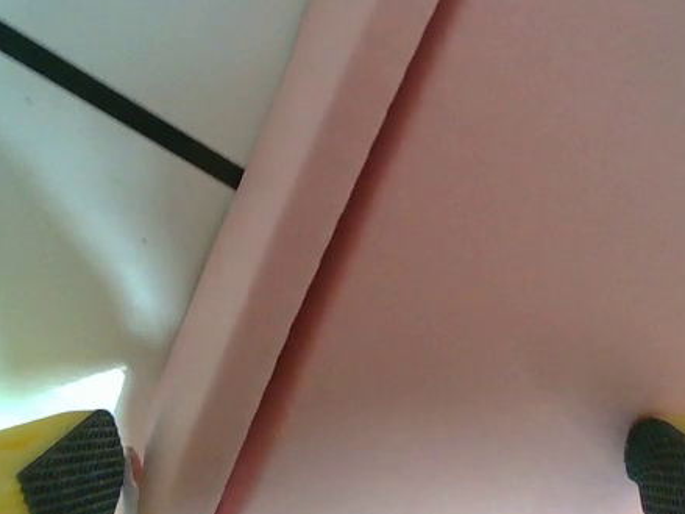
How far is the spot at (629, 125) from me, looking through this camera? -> 2.9 inches
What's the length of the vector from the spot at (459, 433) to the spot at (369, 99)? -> 1.8 inches
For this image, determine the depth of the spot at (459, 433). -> 3.2 inches
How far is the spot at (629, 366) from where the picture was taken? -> 3.4 inches
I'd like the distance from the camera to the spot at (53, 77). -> 3.5 inches
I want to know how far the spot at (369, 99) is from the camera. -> 2.6 inches
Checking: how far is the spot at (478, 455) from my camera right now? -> 3.3 inches
